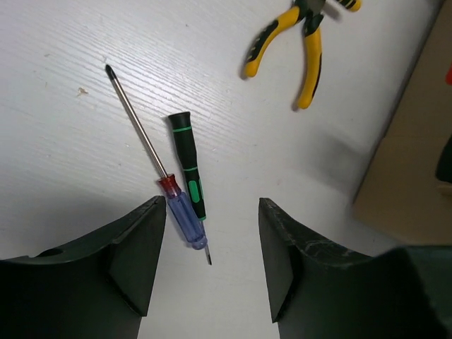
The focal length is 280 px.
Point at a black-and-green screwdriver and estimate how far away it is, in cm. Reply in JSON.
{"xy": [182, 131], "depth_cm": 22.7}
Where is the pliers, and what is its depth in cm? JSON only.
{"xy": [313, 39], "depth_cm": 27.4}
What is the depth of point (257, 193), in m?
0.28
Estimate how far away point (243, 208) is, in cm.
27.9
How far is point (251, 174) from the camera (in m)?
0.28
